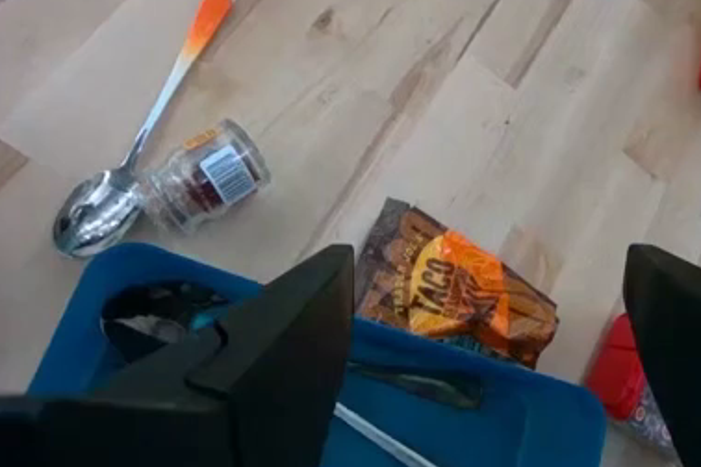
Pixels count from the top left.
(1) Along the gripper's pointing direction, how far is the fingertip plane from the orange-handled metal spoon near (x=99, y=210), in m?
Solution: Roughly 0.165 metres
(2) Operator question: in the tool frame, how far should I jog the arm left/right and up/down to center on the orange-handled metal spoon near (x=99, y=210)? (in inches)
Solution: Left by 6.9 inches; down by 2.5 inches
